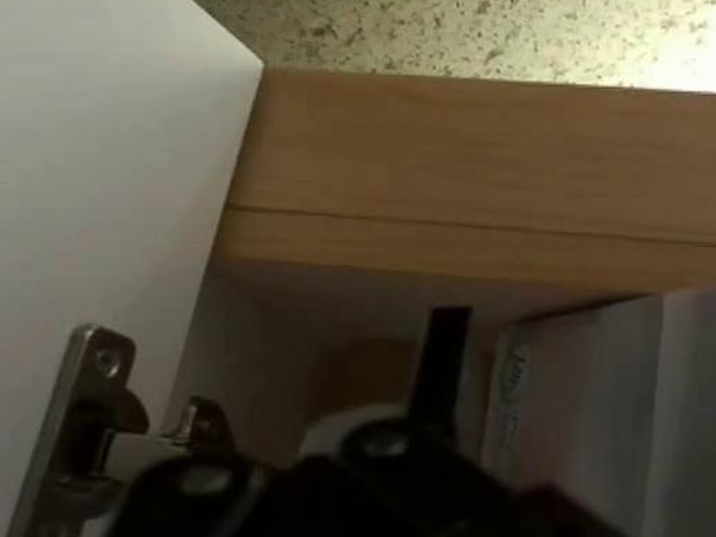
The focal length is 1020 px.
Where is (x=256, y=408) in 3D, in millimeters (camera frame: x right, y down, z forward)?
(-36, 52, 393)

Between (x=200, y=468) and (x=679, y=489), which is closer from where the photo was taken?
(x=200, y=468)

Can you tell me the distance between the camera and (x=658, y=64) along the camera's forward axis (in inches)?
24.64

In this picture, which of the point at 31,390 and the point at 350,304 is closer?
the point at 31,390

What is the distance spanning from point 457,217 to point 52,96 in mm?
115

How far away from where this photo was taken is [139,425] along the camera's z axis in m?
0.307

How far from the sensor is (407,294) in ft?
1.120

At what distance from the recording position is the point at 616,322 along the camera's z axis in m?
0.289

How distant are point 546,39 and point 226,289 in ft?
1.228

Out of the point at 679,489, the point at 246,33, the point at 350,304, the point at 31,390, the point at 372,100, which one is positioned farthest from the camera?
the point at 246,33

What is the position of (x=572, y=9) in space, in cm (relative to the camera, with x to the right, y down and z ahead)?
(14.0, -17.2, 65.5)

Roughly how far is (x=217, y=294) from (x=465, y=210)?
0.091 metres

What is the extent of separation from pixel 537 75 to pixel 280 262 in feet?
1.206

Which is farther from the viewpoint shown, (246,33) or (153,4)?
(246,33)

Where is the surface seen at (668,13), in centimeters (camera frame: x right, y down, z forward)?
(20.0, -16.7, 63.4)

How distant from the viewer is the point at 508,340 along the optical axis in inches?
13.38

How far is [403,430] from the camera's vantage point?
4.71 inches

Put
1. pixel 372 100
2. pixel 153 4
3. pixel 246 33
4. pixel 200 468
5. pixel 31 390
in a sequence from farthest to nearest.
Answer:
1. pixel 246 33
2. pixel 372 100
3. pixel 153 4
4. pixel 31 390
5. pixel 200 468

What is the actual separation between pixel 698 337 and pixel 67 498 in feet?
0.549

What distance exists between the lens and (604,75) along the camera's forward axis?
0.633 metres

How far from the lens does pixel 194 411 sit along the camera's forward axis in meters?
0.348

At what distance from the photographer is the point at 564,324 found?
314 millimetres

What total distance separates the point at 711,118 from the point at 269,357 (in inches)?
7.41
